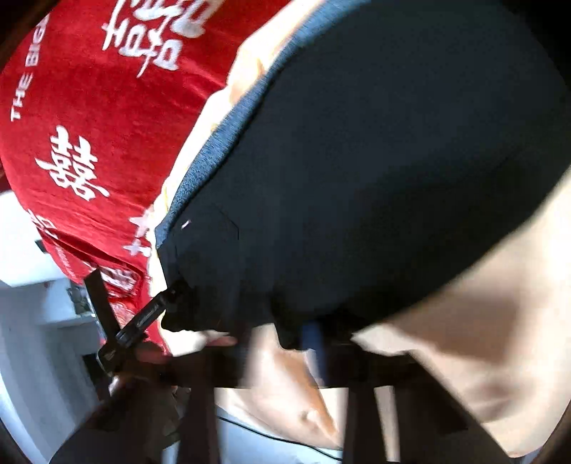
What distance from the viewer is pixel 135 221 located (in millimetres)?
480

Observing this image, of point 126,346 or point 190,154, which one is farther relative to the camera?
point 190,154

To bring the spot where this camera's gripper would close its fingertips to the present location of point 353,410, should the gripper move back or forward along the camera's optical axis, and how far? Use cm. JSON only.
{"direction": "back", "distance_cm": 8.1}

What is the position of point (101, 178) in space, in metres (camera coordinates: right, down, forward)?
(-0.358, -0.127, 0.319)

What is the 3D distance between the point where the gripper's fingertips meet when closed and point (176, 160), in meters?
0.326

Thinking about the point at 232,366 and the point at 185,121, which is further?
the point at 185,121

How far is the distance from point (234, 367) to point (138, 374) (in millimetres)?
40

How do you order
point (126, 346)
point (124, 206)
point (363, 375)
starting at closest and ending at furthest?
point (363, 375) → point (126, 346) → point (124, 206)

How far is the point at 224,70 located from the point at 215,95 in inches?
1.47

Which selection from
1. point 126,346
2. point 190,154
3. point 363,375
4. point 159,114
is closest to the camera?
point 363,375

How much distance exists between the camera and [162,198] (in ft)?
1.291

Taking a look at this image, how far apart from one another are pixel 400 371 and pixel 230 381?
0.062 meters

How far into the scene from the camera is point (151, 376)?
62mm

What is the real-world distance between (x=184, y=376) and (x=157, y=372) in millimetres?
14

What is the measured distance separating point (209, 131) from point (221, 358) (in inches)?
10.84

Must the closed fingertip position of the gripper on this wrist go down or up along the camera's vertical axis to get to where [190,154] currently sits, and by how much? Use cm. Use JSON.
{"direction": "up", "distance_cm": 17.3}

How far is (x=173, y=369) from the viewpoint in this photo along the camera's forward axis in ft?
0.215

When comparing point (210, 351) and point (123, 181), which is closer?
point (210, 351)

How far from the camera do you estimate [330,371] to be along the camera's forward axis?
0.069 meters

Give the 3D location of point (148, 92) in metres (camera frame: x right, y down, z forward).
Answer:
(-0.182, -0.207, 0.211)

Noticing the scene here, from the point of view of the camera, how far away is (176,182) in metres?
0.349

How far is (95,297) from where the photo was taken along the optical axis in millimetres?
203

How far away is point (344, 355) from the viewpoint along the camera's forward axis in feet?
0.238

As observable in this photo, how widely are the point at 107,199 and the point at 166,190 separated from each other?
0.547 feet

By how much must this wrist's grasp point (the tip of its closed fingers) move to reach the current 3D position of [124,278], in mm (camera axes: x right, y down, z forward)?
(-839, 156, 822)

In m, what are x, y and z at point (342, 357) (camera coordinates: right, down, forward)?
(0.023, 0.043, 0.072)

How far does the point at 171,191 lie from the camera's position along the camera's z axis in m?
0.368
